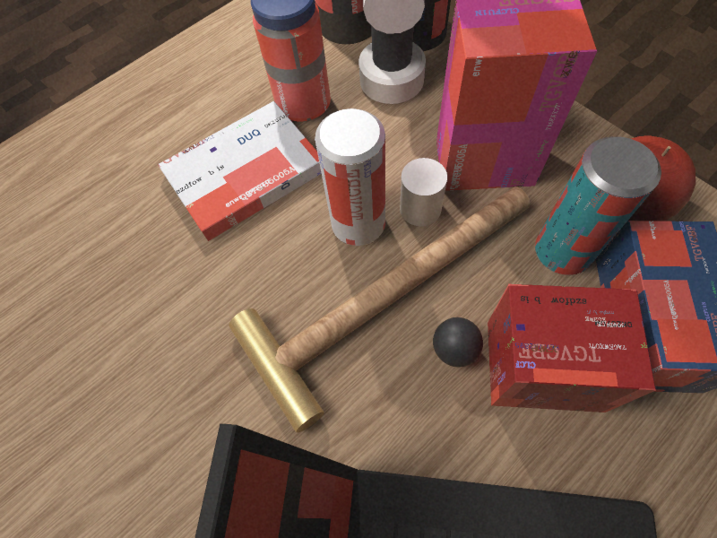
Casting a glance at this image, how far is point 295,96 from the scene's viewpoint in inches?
20.15

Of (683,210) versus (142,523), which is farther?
(683,210)

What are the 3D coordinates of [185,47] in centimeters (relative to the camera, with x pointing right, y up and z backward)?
(-21.4, 27.3, -61.4)

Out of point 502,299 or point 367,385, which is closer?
point 502,299

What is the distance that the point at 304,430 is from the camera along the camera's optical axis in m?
0.408

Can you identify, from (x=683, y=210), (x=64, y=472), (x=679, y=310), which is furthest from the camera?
(x=683, y=210)

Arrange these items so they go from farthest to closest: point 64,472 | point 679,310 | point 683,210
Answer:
point 683,210, point 64,472, point 679,310

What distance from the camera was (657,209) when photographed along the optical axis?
0.424 m

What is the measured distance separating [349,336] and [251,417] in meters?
0.107

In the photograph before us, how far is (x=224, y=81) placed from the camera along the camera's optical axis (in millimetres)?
586

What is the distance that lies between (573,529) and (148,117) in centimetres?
57.4

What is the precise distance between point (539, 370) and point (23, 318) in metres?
0.456

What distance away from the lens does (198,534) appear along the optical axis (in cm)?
19.2

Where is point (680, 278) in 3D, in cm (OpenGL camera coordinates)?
(24.4, -0.7, -37.5)

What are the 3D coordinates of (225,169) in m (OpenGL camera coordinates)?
(-0.135, 0.101, -0.504)

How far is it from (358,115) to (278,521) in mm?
278

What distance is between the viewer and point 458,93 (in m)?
0.389

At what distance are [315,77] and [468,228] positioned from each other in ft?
0.713

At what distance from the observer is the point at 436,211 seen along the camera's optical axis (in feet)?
1.546

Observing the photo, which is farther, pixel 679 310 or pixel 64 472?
pixel 64 472

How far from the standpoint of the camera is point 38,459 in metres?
0.409

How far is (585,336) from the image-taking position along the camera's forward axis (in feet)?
1.126

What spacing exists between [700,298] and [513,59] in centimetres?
22.3
